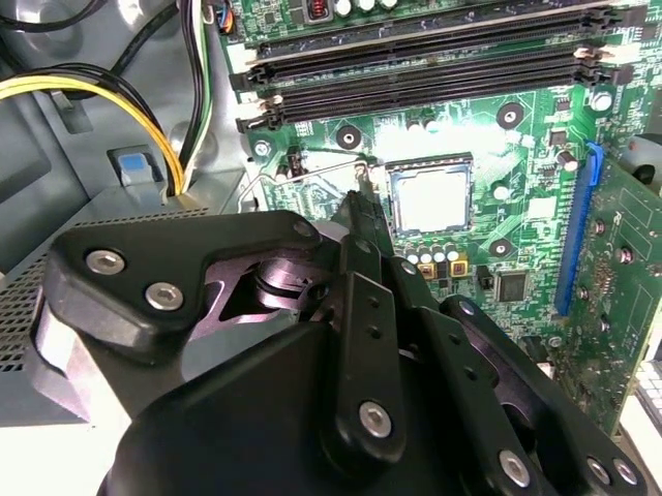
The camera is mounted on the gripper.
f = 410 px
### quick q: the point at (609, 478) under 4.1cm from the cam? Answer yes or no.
no

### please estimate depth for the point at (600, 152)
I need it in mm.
179mm

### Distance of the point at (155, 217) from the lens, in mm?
192mm

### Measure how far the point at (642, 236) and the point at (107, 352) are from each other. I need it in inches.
7.3in

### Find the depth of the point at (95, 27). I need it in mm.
188mm

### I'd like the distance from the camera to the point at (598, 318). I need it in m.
0.198m

